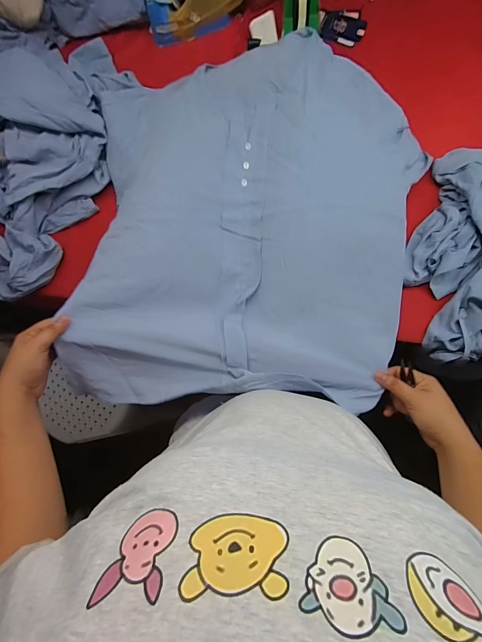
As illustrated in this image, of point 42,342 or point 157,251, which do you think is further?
point 157,251

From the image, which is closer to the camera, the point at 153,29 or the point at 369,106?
the point at 369,106

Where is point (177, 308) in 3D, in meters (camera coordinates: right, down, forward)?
(-0.112, -0.022, 0.548)

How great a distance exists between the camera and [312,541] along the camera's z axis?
0.196 m

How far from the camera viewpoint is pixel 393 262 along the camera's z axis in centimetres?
53.5

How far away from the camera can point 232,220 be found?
572mm

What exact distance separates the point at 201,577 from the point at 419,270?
1.842 feet

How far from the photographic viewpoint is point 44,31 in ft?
2.179

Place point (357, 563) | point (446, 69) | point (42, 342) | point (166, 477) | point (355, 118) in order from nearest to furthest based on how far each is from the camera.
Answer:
point (357, 563)
point (166, 477)
point (42, 342)
point (355, 118)
point (446, 69)

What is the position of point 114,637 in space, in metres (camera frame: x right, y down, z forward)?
(-0.065, 0.163, 0.160)

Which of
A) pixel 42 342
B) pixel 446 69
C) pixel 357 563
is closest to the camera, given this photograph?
pixel 357 563

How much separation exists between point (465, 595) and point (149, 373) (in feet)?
1.496

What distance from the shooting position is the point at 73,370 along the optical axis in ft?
1.671

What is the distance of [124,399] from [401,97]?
2.606 feet

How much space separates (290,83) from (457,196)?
0.360 m

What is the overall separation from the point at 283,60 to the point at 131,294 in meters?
0.499

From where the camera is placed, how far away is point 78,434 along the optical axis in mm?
859

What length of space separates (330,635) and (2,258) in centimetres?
78.2

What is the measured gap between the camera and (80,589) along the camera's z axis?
0.184m

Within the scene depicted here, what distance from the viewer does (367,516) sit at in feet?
0.688

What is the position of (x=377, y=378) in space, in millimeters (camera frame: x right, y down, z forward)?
(212, 89, 484)

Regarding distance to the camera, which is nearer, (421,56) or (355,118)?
(355,118)

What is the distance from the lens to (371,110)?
531mm
